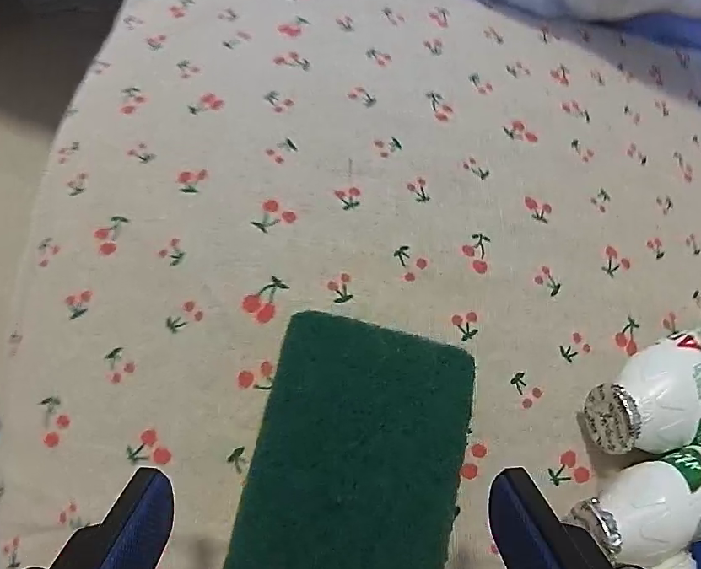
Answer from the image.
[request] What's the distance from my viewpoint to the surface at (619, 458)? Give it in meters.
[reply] About 0.175m.
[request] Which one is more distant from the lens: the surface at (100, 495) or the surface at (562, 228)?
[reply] The surface at (562, 228) is deeper.
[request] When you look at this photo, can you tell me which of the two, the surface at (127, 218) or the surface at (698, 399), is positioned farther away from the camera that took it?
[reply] It would be the surface at (127, 218).
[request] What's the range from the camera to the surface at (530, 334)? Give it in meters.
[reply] Estimated at 0.193m.
